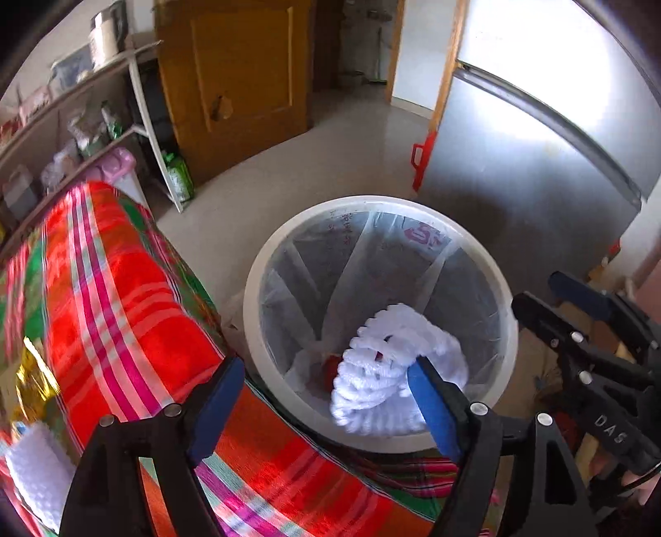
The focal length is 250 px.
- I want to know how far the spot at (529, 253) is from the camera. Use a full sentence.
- The depth of the spot at (529, 253) is 44.8 cm.
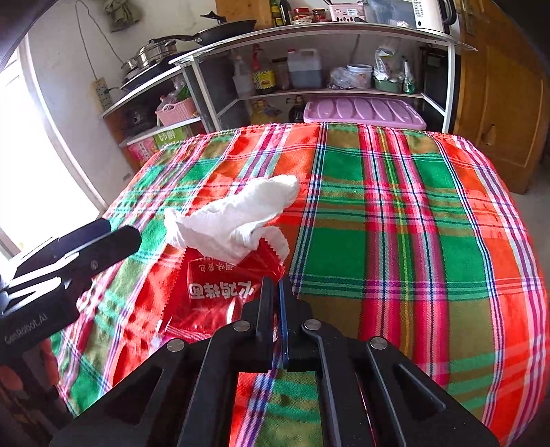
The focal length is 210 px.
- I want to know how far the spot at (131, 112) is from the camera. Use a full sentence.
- The depth of the spot at (131, 112) is 88.7 cm.
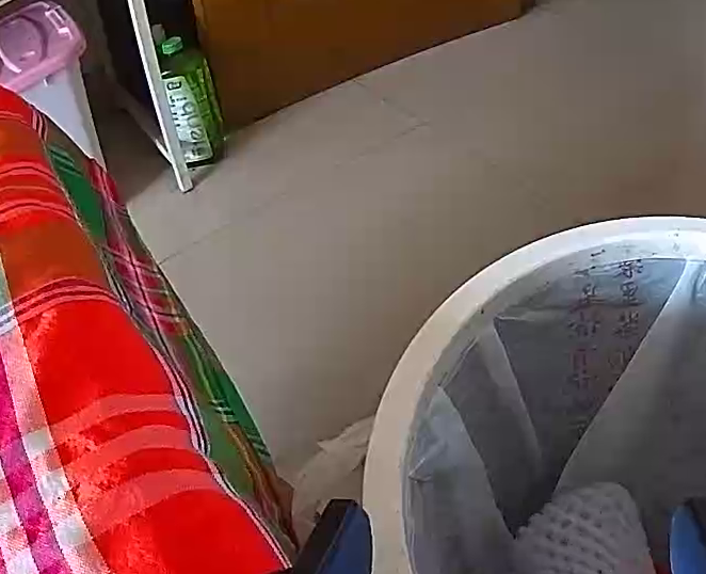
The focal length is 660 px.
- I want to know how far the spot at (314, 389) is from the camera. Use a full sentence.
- The depth of the spot at (314, 389) is 80.7 cm.
